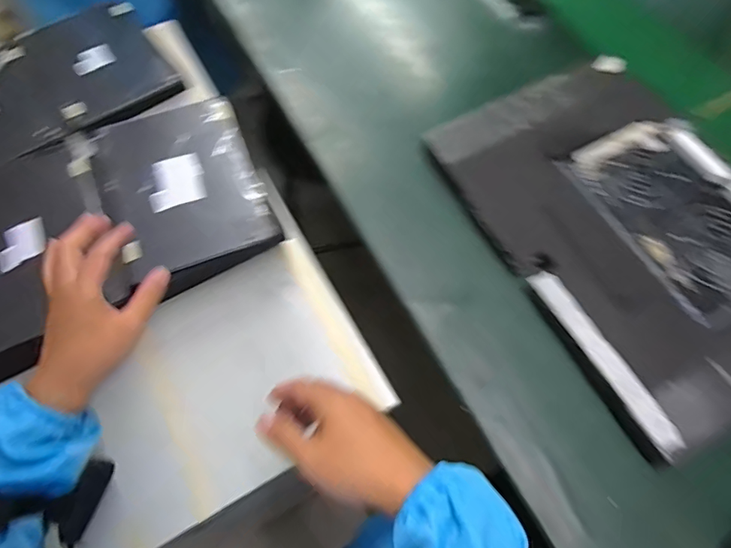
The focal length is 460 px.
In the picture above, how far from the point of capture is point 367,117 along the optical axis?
560 mm

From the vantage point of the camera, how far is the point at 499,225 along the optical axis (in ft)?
1.558

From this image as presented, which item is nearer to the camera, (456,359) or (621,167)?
(456,359)

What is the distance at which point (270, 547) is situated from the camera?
0.958 meters

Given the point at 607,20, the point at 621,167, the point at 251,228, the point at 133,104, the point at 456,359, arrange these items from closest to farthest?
1. the point at 456,359
2. the point at 621,167
3. the point at 251,228
4. the point at 133,104
5. the point at 607,20

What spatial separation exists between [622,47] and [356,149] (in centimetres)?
99.7

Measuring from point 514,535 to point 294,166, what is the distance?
3.489 ft

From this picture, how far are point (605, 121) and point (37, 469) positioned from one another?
63.3 centimetres

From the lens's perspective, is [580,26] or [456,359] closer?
[456,359]

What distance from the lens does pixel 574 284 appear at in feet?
1.437

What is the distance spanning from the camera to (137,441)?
513 millimetres

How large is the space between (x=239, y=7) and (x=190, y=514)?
638 mm

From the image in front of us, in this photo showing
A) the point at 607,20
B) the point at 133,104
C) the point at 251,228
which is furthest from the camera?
the point at 607,20

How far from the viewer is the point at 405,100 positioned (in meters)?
0.572

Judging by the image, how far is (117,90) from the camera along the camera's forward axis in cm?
70.4

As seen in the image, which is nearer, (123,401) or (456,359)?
(456,359)

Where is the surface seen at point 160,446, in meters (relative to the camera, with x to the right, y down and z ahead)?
(-0.225, 0.190, 0.513)

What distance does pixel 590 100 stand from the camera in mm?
520

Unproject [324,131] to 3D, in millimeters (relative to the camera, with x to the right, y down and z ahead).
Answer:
(-49, -168, 550)

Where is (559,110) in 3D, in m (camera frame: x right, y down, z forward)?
(0.218, -0.183, 0.520)

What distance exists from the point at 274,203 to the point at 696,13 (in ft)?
3.636

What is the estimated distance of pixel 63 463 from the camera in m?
0.377

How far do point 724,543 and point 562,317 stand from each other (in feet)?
0.699
